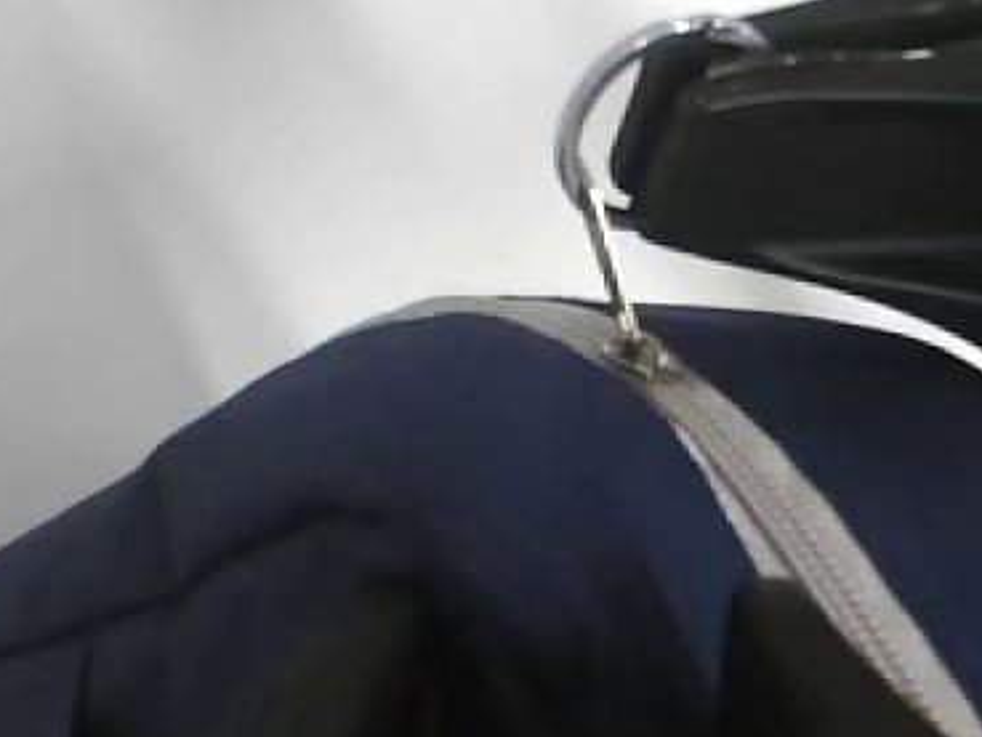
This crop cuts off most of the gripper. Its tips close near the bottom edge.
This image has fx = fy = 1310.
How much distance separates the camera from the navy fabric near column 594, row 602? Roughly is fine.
110mm.

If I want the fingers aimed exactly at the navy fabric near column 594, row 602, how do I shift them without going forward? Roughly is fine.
1mm right and 16mm up should do it.

